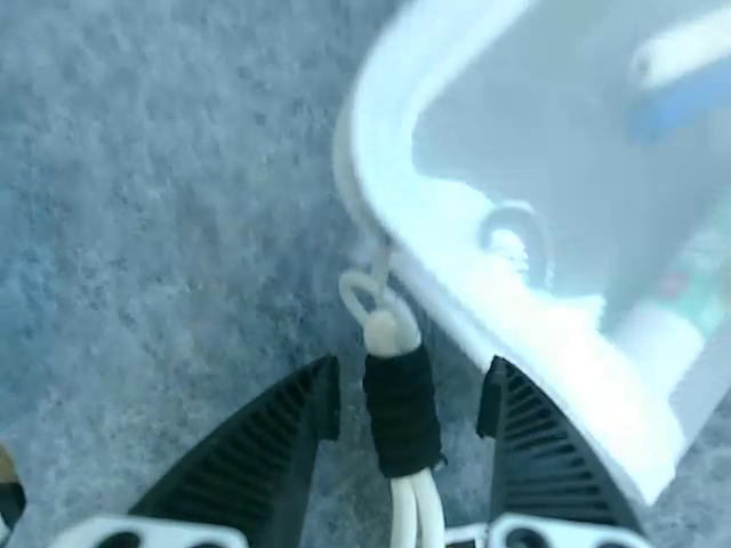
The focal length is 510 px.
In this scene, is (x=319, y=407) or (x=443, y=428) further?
(x=443, y=428)

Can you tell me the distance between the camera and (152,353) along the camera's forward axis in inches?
5.99

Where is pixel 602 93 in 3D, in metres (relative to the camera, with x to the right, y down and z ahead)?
(0.074, -0.060, 0.171)

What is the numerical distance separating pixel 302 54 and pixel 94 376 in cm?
12.1

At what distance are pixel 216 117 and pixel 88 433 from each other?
0.10 m

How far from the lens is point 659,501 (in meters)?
0.14

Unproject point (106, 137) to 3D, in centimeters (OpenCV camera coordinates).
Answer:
(-8.9, -4.5, 16.8)

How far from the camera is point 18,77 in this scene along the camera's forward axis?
0.17 metres

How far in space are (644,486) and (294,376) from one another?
101 mm

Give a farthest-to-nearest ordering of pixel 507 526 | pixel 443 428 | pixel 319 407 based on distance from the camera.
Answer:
pixel 443 428, pixel 319 407, pixel 507 526

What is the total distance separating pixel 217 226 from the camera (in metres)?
0.16

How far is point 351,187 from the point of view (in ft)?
0.54

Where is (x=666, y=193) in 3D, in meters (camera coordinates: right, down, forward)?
(0.091, -0.026, 0.164)

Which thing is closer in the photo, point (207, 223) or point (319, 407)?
point (319, 407)

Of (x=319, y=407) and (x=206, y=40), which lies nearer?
(x=319, y=407)

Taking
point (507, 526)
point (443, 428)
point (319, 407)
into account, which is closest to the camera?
point (507, 526)

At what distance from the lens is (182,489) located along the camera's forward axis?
3.26 inches

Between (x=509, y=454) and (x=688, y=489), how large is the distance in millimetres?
85

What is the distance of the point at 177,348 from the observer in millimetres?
153

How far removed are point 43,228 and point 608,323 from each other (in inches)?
6.91

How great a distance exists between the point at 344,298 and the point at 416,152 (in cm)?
5.3

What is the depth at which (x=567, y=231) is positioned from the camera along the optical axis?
161mm

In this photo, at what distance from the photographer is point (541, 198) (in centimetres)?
16.3
